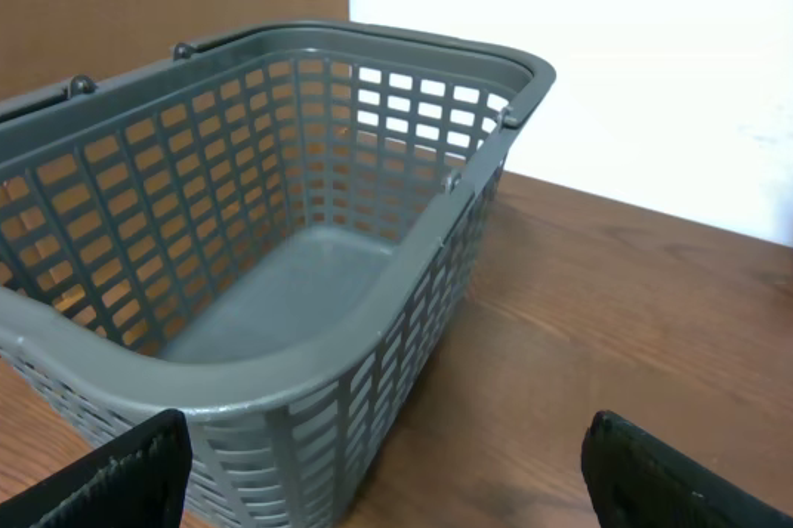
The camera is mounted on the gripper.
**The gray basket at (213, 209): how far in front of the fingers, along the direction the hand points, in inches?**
Still 15.3 inches.

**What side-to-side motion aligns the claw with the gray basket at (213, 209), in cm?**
Something like 17.2 centimetres left.

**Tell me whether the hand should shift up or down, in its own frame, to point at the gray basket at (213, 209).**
It's down.

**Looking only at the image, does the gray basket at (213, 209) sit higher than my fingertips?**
Yes.

